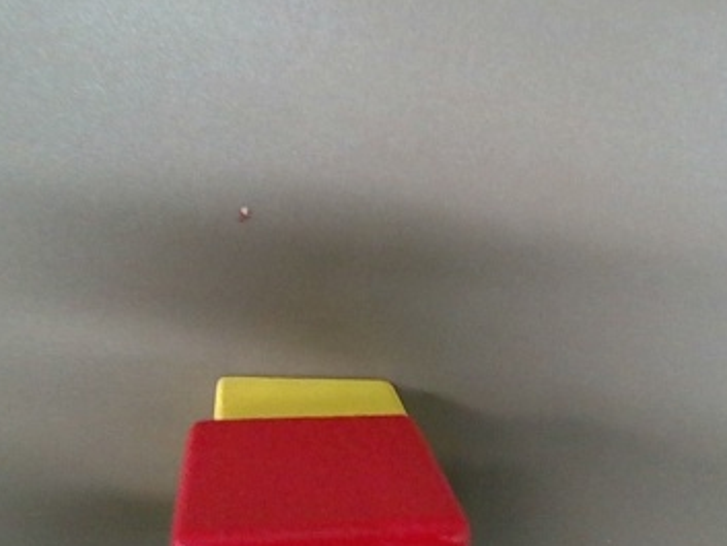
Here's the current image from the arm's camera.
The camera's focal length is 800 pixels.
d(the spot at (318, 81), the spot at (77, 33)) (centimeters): 5.9
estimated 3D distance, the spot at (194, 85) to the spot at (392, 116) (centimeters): 5.1
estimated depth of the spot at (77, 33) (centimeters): 19.7
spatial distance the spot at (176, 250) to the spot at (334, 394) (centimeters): 5.8
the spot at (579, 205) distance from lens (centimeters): 22.6
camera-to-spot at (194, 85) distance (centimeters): 20.4
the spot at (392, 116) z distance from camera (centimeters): 21.3
